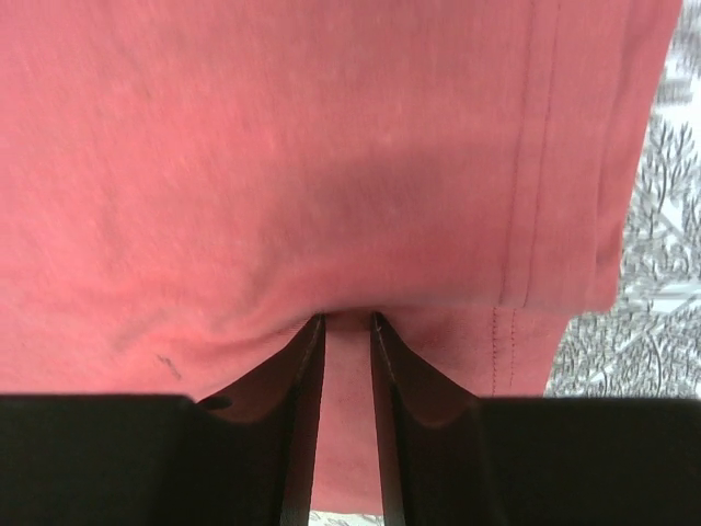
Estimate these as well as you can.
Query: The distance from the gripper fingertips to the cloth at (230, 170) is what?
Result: 6.3 cm
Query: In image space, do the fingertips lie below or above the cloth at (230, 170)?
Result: below
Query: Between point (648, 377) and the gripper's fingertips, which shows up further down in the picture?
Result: point (648, 377)
